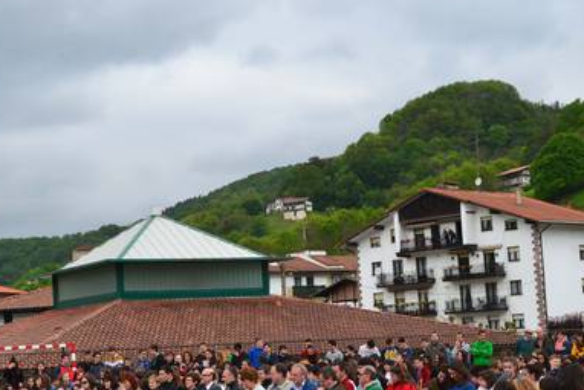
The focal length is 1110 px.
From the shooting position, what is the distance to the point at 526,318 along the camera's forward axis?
7373 centimetres

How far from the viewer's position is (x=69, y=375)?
2731cm

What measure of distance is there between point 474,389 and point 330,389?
7.38ft

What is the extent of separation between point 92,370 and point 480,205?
169 ft

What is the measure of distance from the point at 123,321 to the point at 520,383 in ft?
104

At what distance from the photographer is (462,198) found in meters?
76.2

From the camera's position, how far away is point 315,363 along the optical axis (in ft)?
82.2

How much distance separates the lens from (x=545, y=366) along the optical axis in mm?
18458

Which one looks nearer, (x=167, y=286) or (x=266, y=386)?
(x=266, y=386)

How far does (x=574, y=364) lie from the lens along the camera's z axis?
39.4 feet

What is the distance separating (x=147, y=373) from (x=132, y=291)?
878 inches

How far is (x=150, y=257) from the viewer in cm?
4618

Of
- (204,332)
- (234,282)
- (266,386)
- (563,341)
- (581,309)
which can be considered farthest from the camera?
(581,309)

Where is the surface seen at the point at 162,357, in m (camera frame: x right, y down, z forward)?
(-3.09, 3.89, 26.38)

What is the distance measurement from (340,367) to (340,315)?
2873 centimetres

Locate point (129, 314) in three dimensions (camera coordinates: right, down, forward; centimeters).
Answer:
(-631, 463, 4265)

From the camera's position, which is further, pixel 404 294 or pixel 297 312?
pixel 404 294

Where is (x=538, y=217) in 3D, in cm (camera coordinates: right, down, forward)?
(1585, 149, 7254)

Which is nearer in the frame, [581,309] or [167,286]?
[167,286]

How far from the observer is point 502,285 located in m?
75.0

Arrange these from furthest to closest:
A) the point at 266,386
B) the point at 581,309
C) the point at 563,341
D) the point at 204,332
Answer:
the point at 581,309 → the point at 204,332 → the point at 563,341 → the point at 266,386

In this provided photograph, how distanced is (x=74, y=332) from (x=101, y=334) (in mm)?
987

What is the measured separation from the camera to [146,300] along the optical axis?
45.7m
